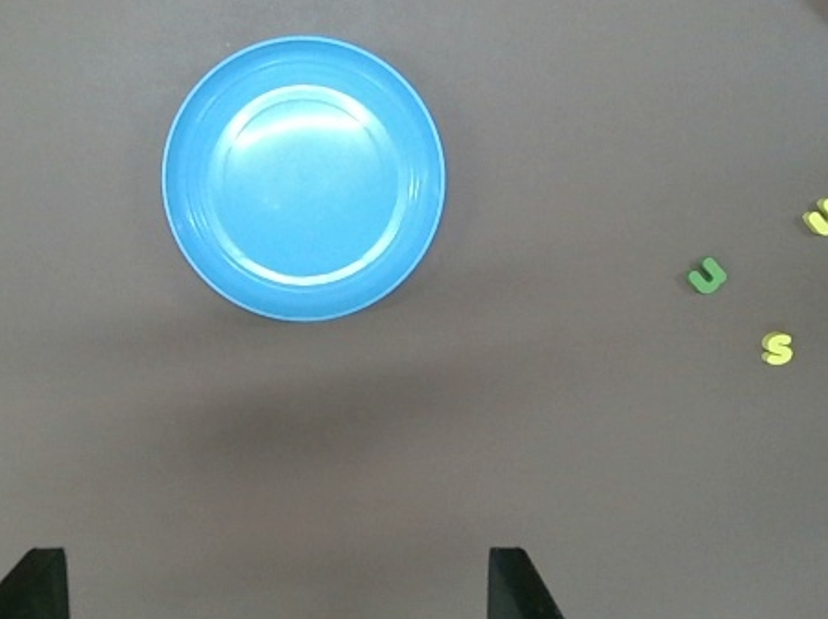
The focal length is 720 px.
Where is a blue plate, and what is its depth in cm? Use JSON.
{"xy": [305, 170], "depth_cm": 51.4}
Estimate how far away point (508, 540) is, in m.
0.578
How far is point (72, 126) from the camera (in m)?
0.508
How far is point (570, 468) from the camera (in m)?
0.570
